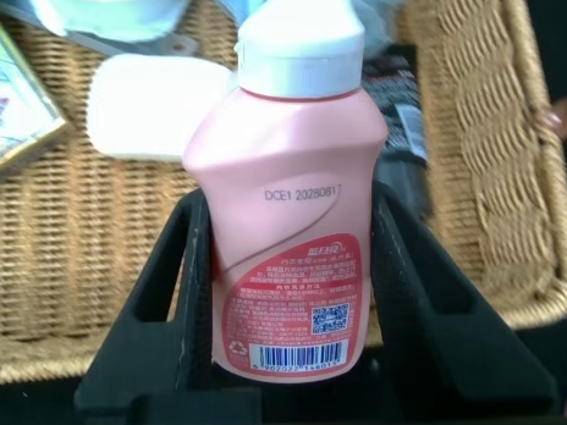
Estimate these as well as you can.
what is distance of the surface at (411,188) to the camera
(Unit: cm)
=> 21.2 cm
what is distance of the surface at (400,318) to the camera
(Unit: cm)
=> 9.0 cm
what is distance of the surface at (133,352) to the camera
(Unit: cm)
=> 6.8 cm
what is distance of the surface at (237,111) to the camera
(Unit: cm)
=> 9.5 cm
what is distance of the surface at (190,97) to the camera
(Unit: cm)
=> 21.8 cm
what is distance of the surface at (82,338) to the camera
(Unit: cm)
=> 21.0 cm
